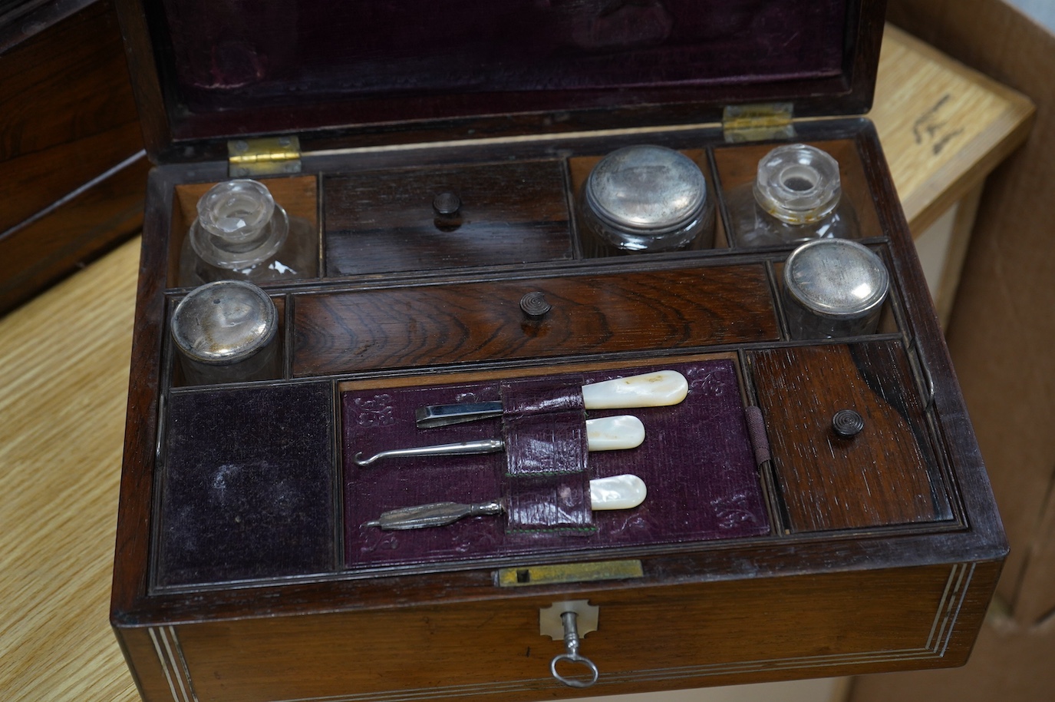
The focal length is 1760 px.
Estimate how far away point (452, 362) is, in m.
0.677
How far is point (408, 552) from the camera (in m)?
0.632
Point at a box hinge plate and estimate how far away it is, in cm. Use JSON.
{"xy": [264, 157], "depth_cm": 73.2}
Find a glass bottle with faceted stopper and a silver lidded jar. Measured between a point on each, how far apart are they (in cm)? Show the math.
Glass bottle with faceted stopper: at (246, 239), depth ≈ 70.2 cm
Silver lidded jar: at (647, 200), depth ≈ 70.1 cm
Gap in the image plane ≈ 16.1 cm
Depth gap = 70.2 - 70.1 = 0.1 cm
Total distance = sqrt(gap in the image plane^2 + depth gap^2) = sqrt(16.1^2 + 0.1^2) = 16.1 cm
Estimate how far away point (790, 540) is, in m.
0.631
